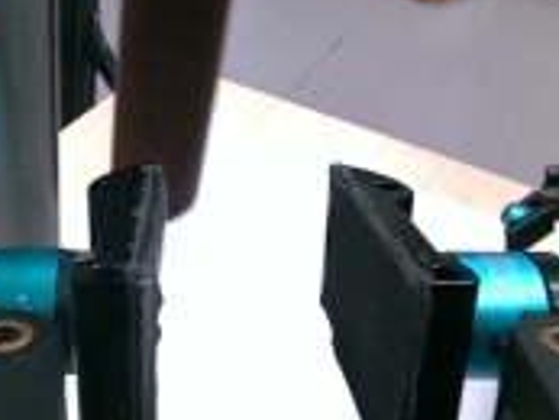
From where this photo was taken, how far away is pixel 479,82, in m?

2.323 metres

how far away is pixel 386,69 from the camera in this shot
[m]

2.280 metres

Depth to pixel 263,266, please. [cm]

56.8 centimetres

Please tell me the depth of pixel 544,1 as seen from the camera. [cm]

302.3 centimetres

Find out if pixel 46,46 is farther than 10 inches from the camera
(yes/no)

No

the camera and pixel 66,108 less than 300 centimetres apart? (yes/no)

Yes

